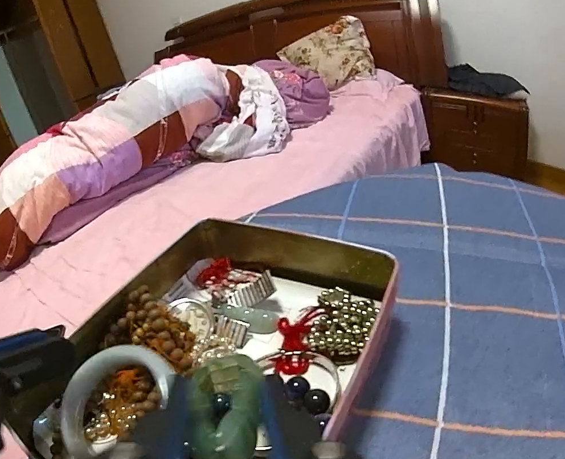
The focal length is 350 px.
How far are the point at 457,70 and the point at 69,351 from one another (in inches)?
78.42

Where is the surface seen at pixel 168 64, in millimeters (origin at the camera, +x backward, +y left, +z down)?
(-967, 324, -531)

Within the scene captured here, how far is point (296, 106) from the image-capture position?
1162 mm

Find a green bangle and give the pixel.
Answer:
(225, 420)

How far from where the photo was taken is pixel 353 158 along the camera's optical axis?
3.008 ft

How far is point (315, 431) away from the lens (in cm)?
8.4

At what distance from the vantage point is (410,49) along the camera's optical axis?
1.510 m

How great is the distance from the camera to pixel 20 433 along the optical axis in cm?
12.1

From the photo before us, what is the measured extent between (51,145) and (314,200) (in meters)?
0.837

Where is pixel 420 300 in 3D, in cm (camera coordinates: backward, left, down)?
(-22.5, -9.7, 4.5)

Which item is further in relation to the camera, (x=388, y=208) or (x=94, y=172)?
(x=94, y=172)

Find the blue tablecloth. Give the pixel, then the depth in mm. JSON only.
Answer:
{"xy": [514, 307], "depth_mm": 202}

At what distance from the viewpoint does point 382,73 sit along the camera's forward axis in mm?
1568

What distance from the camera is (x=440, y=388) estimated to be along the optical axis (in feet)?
0.549

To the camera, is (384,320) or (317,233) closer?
(384,320)

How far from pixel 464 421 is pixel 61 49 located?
10.603 ft

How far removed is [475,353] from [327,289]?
109mm

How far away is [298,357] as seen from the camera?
0.638 feet

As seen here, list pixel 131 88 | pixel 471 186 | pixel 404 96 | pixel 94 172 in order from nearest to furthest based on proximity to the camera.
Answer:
pixel 471 186 → pixel 94 172 → pixel 131 88 → pixel 404 96
